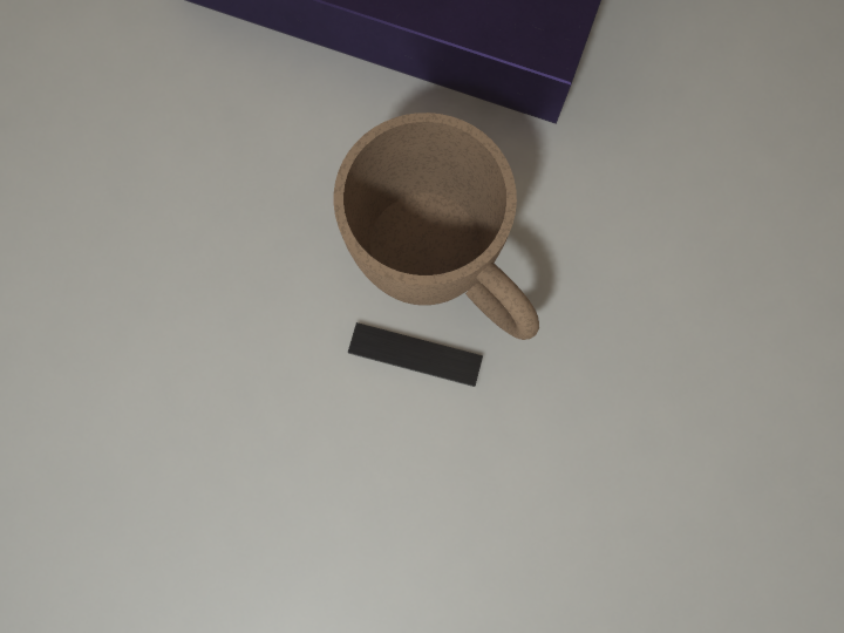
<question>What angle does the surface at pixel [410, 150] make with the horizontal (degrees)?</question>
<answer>86</answer>
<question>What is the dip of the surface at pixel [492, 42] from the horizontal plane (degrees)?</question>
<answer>0</answer>
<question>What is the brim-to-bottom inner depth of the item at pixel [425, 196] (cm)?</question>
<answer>6</answer>
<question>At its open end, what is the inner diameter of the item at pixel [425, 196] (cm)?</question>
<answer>7</answer>
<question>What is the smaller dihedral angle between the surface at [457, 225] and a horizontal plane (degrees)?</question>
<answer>0</answer>
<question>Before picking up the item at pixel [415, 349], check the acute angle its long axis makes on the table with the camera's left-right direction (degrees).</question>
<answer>15</answer>
